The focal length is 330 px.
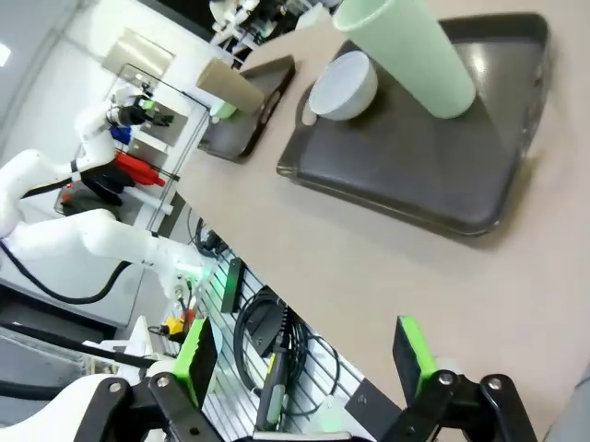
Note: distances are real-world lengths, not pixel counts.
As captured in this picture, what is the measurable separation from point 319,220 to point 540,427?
36.8cm

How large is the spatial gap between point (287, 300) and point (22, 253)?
2.696 ft

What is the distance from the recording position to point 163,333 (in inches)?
34.73

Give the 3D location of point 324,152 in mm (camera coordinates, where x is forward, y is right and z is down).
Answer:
(504, 39, -117)

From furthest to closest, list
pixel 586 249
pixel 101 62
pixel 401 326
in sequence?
pixel 101 62, pixel 586 249, pixel 401 326

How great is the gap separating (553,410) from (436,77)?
31.3cm

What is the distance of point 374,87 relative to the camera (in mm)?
424

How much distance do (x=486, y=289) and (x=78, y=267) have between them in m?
4.842

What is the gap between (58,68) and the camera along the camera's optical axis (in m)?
3.209

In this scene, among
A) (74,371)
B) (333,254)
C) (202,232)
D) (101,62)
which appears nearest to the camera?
(333,254)

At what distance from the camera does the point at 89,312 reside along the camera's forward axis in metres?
3.850

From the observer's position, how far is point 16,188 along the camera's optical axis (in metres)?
0.682

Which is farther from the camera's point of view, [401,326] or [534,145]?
[534,145]

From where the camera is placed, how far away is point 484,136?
0.987 ft

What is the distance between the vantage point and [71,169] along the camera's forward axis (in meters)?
0.839

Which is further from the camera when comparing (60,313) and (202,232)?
(60,313)

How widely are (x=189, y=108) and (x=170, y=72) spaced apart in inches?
23.16

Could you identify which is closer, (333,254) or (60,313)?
(333,254)

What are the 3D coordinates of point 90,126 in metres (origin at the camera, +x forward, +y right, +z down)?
(0.805, -0.599, -0.294)

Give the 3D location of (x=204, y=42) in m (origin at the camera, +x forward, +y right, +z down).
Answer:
(4.048, -1.318, -2.593)

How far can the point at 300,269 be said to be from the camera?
0.456 meters

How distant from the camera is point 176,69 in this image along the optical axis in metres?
3.996

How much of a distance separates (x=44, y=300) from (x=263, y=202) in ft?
15.784
